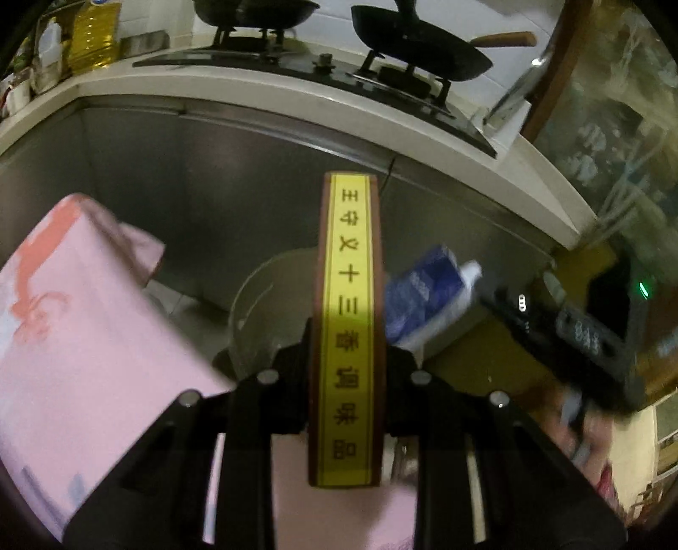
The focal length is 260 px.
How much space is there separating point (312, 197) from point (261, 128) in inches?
5.59

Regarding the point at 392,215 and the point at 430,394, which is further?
the point at 392,215

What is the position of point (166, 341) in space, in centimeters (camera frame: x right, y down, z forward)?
(-14.2, 5.8, 16.9)

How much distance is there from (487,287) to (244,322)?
0.246 meters

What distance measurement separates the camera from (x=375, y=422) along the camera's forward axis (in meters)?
0.070

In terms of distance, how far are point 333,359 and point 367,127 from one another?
12.48 inches

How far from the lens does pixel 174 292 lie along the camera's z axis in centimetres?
82.0

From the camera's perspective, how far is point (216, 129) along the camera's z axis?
1.134 feet

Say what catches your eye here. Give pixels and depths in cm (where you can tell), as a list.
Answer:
- pink-clothed bench (85,339)
- pale counter (530,165)
- stove (314,68): 36.1 cm
- pale bin (271,305): 33.4 cm

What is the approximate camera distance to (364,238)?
95mm

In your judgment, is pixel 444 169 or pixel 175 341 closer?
pixel 175 341

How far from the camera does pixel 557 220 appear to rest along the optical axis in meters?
0.330

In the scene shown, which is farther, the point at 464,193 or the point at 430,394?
the point at 464,193

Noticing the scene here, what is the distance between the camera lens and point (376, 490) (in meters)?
0.146

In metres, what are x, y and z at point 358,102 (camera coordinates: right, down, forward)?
(0.019, -0.227, 0.305)

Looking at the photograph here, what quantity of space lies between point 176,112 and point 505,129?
686 millimetres

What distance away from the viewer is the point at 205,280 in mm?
659

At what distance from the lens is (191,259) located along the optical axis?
605 mm
